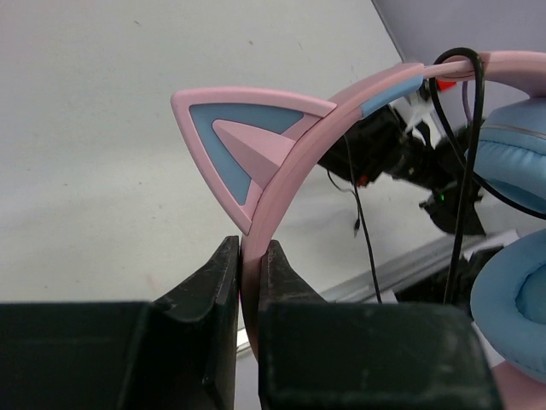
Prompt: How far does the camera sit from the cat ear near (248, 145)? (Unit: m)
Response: 0.108 m

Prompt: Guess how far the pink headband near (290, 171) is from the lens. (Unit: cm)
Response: 11.0 cm

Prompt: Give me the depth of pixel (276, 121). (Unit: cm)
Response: 10.7 cm

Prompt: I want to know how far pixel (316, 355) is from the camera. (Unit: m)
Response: 0.030 m

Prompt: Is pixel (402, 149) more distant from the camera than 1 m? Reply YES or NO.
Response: NO

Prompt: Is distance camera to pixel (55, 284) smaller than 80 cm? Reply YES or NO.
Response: YES

